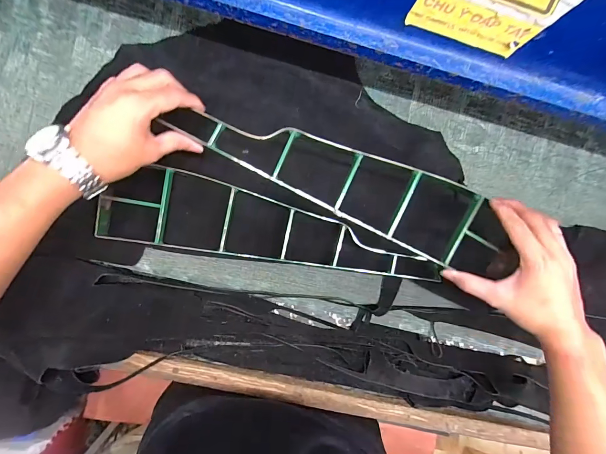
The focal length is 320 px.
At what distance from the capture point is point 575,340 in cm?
32.7

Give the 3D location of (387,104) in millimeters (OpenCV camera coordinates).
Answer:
(129, -187, 479)

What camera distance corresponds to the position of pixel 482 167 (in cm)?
49.6

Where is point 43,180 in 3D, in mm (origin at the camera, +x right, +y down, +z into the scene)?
(-223, -40, 271)

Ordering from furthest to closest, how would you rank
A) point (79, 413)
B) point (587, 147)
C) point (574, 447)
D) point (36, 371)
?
point (79, 413) → point (587, 147) → point (36, 371) → point (574, 447)

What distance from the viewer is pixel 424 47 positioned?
360mm

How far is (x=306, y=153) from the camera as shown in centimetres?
45.2

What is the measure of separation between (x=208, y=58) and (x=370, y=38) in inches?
8.85

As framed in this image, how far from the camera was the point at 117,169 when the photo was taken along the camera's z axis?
0.310 meters

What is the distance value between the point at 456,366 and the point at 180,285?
0.444 metres

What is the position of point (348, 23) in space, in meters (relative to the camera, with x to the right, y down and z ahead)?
(0.051, -0.228, 0.353)

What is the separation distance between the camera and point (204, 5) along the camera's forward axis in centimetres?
35.2

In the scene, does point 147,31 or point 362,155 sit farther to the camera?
point 147,31

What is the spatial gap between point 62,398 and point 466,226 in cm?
145.2

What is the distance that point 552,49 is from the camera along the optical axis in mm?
341

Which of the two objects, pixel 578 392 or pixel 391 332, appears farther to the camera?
pixel 391 332

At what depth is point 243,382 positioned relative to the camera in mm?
454

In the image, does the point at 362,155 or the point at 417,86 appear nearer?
the point at 362,155

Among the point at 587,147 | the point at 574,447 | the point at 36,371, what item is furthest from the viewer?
the point at 587,147

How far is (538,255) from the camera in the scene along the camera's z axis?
33.1 centimetres

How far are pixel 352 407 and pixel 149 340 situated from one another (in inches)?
12.20

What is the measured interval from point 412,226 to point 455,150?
0.138 m

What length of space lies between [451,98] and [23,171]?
544mm
